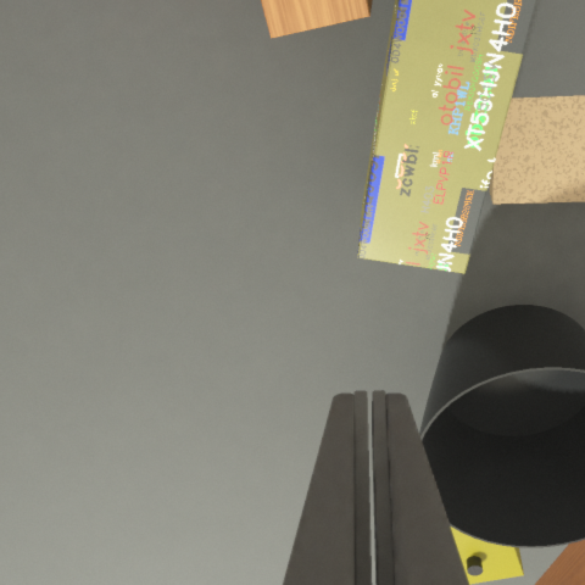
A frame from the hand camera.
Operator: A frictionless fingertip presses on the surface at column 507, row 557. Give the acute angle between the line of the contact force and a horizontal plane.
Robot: 90°
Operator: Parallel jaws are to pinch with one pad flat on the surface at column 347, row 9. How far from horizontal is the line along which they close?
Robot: 90°
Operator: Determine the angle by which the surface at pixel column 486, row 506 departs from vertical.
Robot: 11°
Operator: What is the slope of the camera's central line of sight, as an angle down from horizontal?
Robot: 57°
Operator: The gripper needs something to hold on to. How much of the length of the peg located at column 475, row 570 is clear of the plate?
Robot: 7 mm
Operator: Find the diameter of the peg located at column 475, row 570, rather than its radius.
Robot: 10 mm
